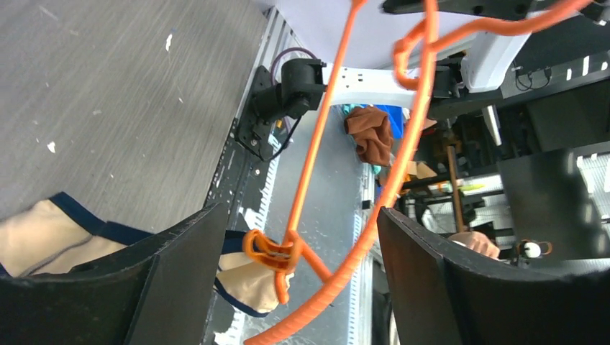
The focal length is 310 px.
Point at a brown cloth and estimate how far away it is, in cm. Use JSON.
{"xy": [367, 121], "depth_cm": 91.2}
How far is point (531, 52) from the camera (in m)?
0.787
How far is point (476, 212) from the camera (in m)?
2.712
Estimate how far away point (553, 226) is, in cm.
310.8
